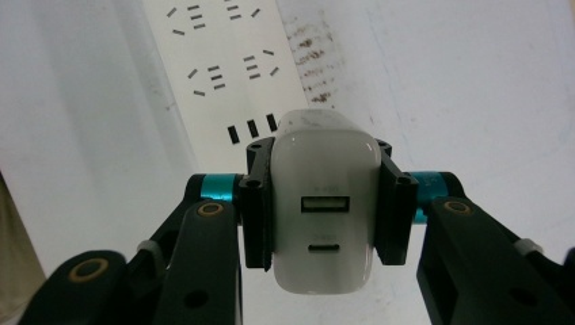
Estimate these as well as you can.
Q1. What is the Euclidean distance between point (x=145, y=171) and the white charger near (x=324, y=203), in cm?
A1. approx 18 centimeters

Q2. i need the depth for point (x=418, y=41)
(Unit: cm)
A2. Estimated at 25 centimeters.

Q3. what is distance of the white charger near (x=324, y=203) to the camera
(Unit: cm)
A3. 9 centimeters, roughly.

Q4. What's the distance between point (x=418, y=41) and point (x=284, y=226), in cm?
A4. Just about 24 centimeters.

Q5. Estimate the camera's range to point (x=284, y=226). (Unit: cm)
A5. That's 9 centimeters.

